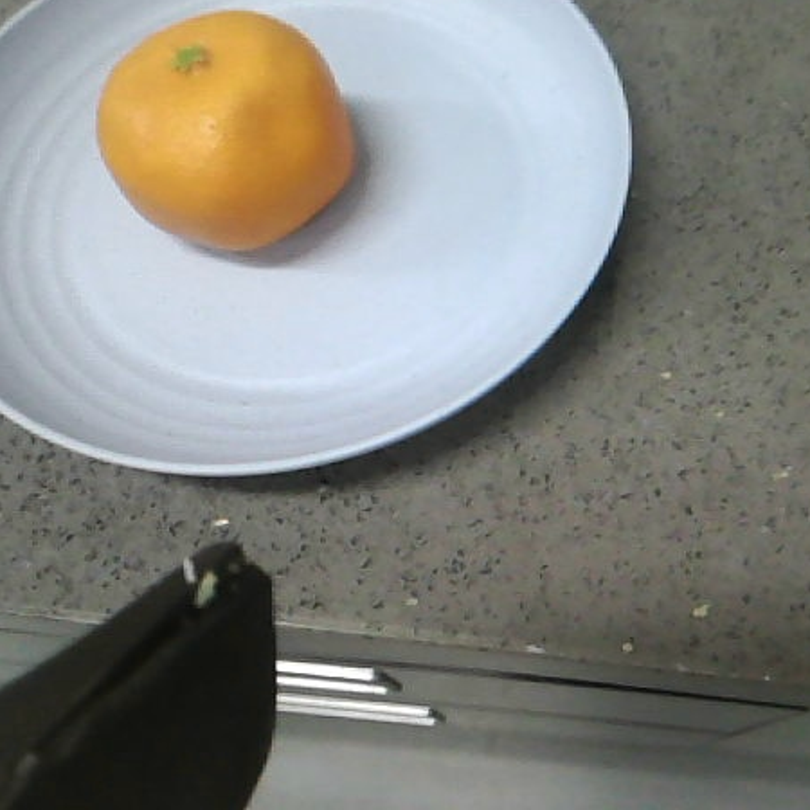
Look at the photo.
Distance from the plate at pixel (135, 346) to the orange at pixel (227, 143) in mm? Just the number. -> 78
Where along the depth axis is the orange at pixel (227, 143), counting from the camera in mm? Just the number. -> 249
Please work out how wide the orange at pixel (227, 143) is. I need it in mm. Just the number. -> 70
